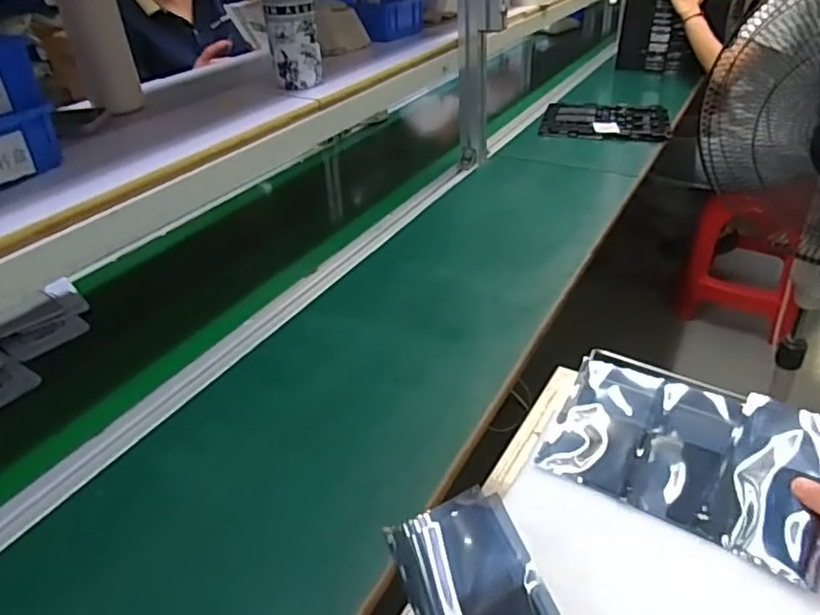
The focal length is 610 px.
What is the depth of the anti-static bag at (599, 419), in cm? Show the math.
Opposite edges: (623, 366), (577, 483)
Physical span ≈ 12.4 cm
Span in pixels = √((623 - 577)² + (483 - 366)²) = 126 px
Depth = focal length × physical span / span in pixels = 610 × 12.4 / 126 = 60.0 cm
